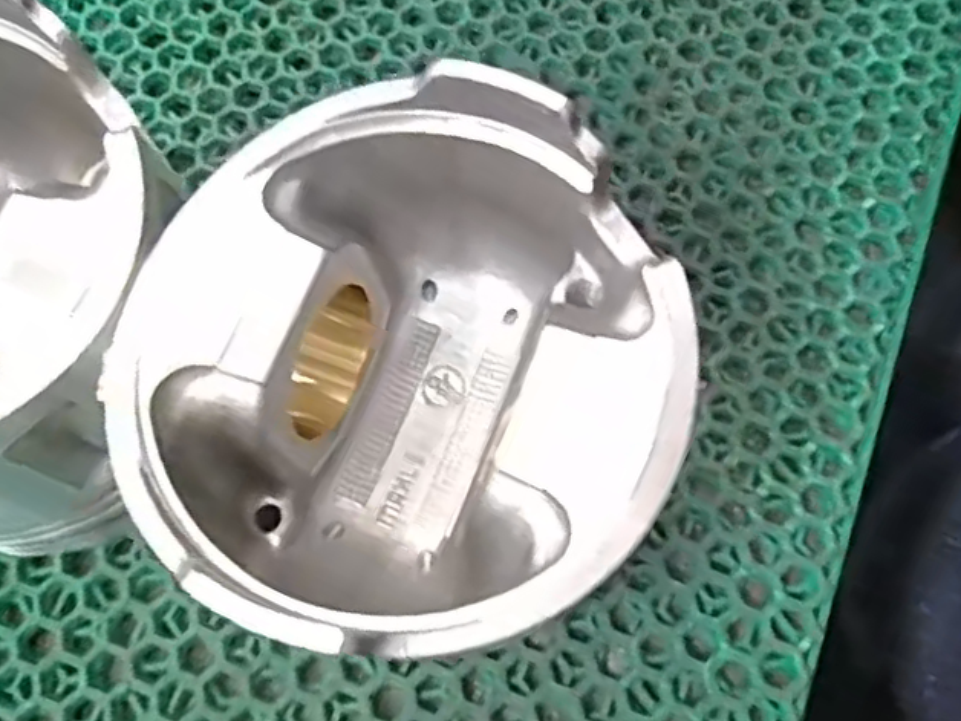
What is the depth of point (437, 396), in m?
0.15
